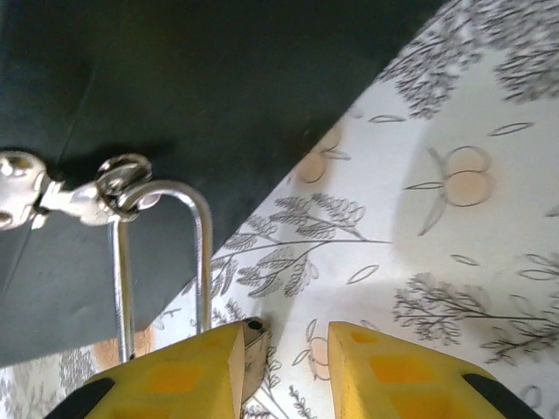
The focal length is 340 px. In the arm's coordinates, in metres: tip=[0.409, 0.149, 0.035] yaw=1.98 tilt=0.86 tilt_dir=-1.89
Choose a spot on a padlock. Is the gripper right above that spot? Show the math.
Padlock: at (206, 262)
Where the gripper would land: (327, 324)
Offset right in the picture ~ -0.019 m
Offset up in the picture ~ 0.021 m
Picture right, in the arm's axes = (cos(yaw), sin(yaw)) = (cos(1.98), sin(1.98)) = (-0.398, 0.917)
Picture up, in the arm's axes = (-sin(yaw), cos(yaw)) = (-0.917, -0.398)
Move = offset right * picture right + offset up * picture up = -0.019 * (-0.398, 0.917) + 0.021 * (-0.917, -0.398) = (-0.012, -0.026) m
New position = tip + move = (0.409, 0.149) + (-0.012, -0.026) = (0.397, 0.123) m
Distance to move = sqrt((-0.012)**2 + (-0.026)**2) = 0.029 m
Lined up (within 0.02 m)? 0.029 >= 0.02, so no
